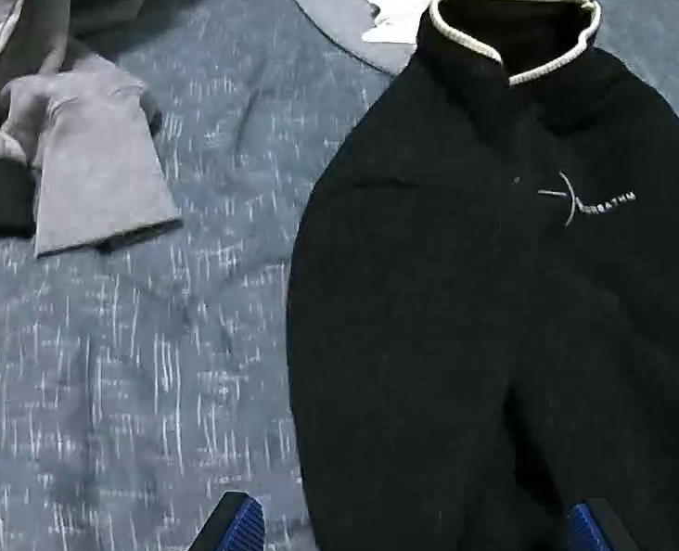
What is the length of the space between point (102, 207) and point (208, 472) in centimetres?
13.0

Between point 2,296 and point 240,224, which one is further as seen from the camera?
point 240,224

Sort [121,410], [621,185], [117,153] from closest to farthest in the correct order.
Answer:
1. [121,410]
2. [117,153]
3. [621,185]

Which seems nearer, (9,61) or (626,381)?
(626,381)

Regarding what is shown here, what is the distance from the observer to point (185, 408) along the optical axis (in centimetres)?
20.4

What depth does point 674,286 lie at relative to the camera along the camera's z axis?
9.79 inches

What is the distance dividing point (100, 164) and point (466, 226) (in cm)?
17.3

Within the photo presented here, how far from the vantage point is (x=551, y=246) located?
25.9 cm

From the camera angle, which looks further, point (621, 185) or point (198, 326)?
point (621, 185)

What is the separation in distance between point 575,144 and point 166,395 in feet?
0.865

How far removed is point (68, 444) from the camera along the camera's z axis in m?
0.186

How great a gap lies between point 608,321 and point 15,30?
0.344 metres

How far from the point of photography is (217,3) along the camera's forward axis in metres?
0.412

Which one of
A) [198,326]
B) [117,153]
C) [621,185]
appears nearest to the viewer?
[198,326]

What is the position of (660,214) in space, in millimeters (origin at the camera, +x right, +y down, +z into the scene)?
(173, -38, 276)

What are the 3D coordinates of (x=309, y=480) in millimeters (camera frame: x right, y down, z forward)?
(-11, 66, 176)

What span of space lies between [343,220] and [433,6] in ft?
0.455

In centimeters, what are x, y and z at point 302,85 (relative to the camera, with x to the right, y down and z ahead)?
(-2.5, -11.8, 34.3)

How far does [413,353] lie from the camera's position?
0.205m

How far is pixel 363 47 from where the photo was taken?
14.99 inches

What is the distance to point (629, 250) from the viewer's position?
267 millimetres

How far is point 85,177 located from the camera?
0.249m

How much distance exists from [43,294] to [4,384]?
0.141ft
